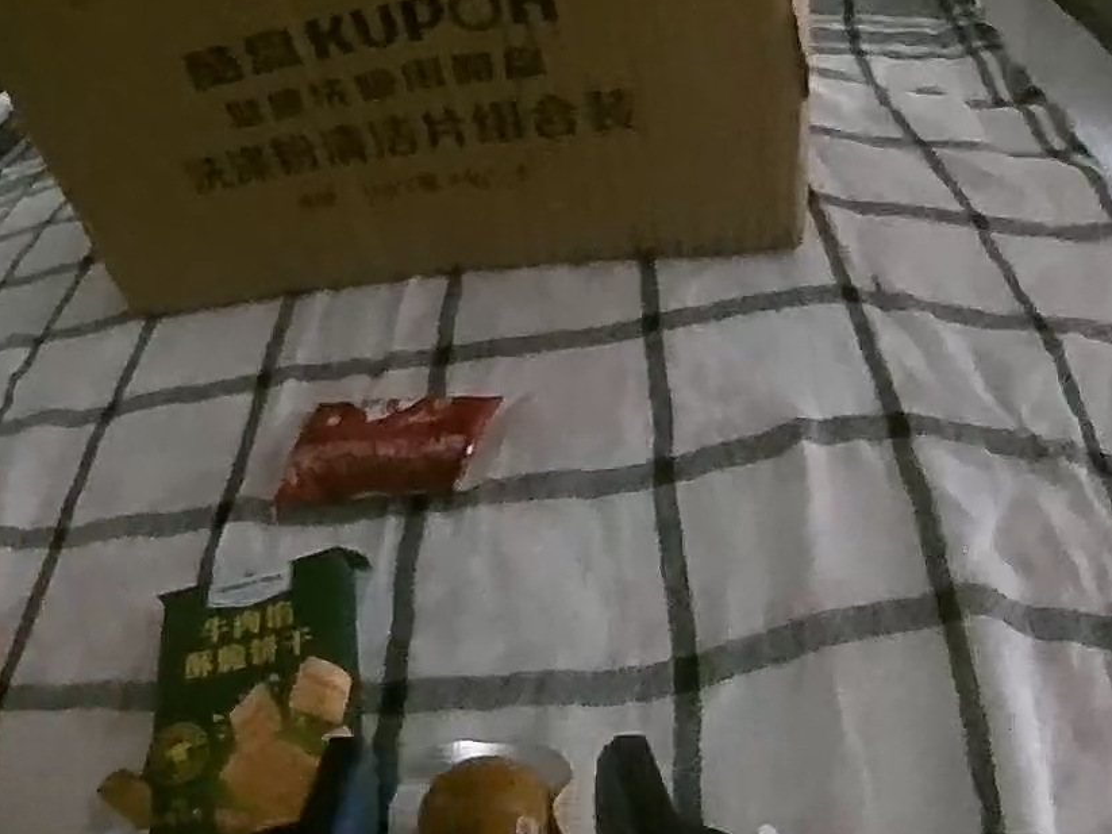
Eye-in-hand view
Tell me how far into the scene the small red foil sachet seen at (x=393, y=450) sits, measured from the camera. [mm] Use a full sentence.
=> From the viewpoint of this photo, the small red foil sachet seen at (x=393, y=450) is 193 mm away.
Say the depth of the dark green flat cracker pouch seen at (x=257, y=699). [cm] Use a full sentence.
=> Along the camera's viewing axis, the dark green flat cracker pouch seen at (x=257, y=699) is 16.3 cm out.
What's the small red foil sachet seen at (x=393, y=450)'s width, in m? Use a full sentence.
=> The small red foil sachet seen at (x=393, y=450) is approximately 0.022 m in width.
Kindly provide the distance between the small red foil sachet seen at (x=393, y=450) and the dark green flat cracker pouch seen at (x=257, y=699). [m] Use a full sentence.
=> The segment joining the small red foil sachet seen at (x=393, y=450) and the dark green flat cracker pouch seen at (x=257, y=699) has a length of 0.066 m.
